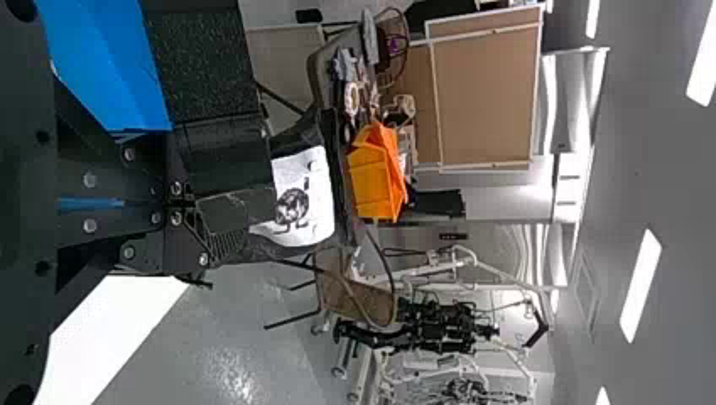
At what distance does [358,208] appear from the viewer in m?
1.456

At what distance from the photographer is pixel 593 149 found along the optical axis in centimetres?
413.3

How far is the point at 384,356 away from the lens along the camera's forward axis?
4515 mm

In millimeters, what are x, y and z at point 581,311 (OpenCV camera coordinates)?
(2809, 1420, 4673)

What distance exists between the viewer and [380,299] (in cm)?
209.9

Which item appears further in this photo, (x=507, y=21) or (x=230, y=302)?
(x=507, y=21)

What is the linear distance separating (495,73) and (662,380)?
2987 mm

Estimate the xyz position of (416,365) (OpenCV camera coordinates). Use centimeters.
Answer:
(69.6, 215.6, 478.4)

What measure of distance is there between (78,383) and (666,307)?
3.893 m

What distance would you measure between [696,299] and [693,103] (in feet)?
4.640

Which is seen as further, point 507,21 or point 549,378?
point 549,378

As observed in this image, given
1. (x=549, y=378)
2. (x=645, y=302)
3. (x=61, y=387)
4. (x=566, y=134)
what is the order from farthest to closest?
(x=549, y=378), (x=566, y=134), (x=645, y=302), (x=61, y=387)

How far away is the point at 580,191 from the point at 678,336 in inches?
75.30

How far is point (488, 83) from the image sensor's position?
319.9 cm

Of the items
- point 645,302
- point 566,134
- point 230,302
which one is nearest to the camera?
point 230,302

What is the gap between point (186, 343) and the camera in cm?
163.1

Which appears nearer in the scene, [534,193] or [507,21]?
[507,21]

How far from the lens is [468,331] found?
9.395 ft

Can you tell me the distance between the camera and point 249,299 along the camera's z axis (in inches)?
82.03

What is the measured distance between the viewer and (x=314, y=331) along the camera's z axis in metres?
2.809

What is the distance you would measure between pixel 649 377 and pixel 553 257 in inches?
71.87

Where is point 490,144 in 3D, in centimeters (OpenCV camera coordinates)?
(121.4, -54.2, 348.7)

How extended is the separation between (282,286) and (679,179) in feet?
9.990
